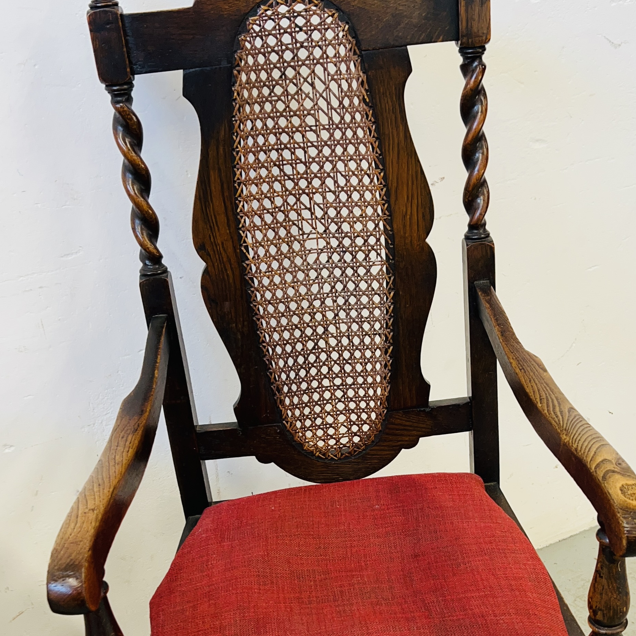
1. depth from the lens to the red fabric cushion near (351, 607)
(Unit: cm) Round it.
138 centimeters.
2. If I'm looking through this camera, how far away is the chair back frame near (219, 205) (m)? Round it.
1.52 meters.
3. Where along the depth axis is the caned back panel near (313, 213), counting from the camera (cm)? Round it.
155 centimeters.
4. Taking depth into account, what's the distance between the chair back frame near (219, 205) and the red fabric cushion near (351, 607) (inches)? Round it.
20 inches.
